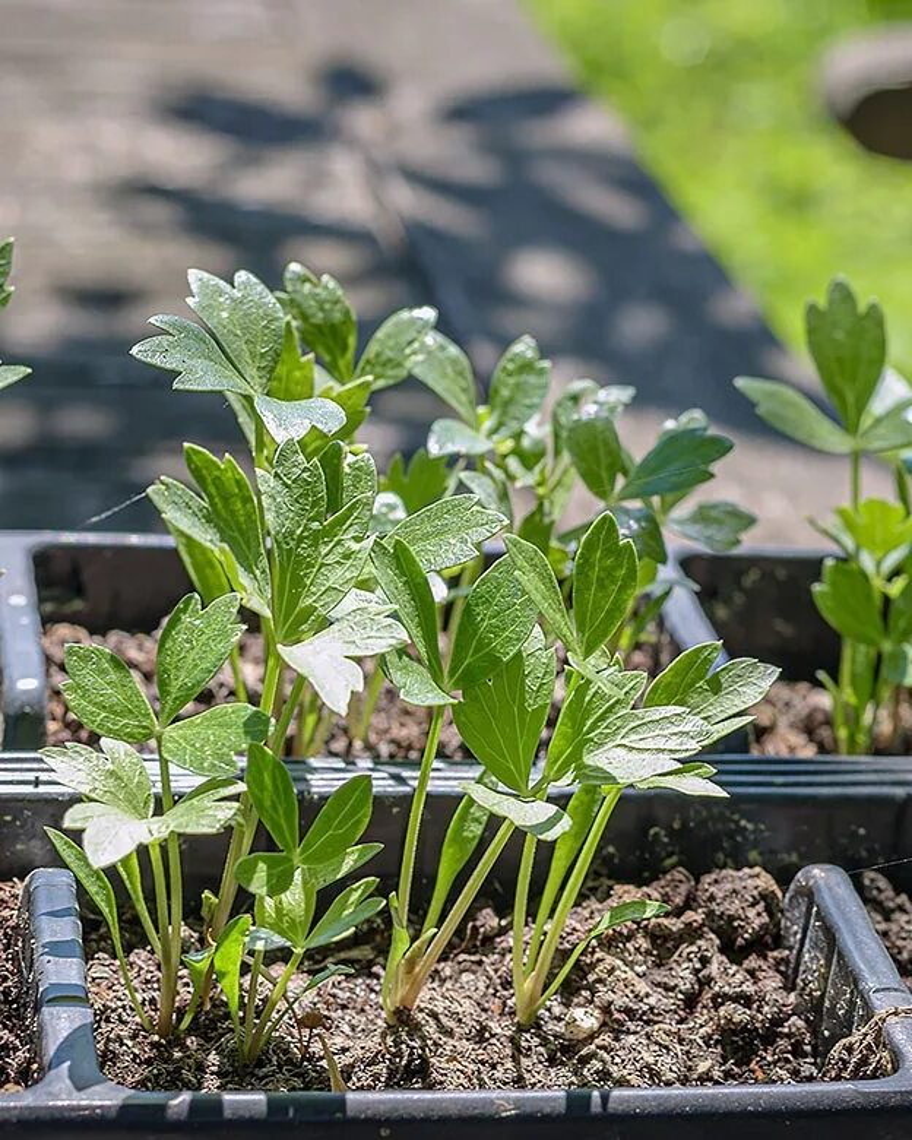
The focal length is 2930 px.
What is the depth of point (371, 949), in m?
0.476
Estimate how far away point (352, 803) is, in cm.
41.7
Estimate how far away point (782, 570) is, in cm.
57.9
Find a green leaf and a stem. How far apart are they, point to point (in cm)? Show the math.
Green leaf: pixel (234, 519), depth ~ 42.9 cm
Stem: pixel (560, 914), depth ~ 44.2 cm
Gap across the image ~ 7.6 cm
Depth gap = 44.2 - 42.9 = 1.3 cm
Straight-line distance = sqrt(gap across the image**2 + depth gap**2) = sqrt(7.6**2 + 1.3**2) = 7.7 cm
